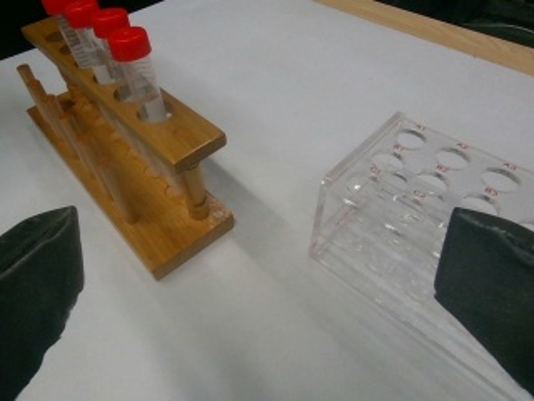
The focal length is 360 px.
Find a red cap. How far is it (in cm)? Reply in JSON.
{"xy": [129, 45], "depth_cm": 18.1}
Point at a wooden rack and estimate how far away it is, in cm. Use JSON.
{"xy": [132, 157], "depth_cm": 29.9}
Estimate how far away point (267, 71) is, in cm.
39.6
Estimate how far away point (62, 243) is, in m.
0.077
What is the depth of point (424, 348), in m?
0.198
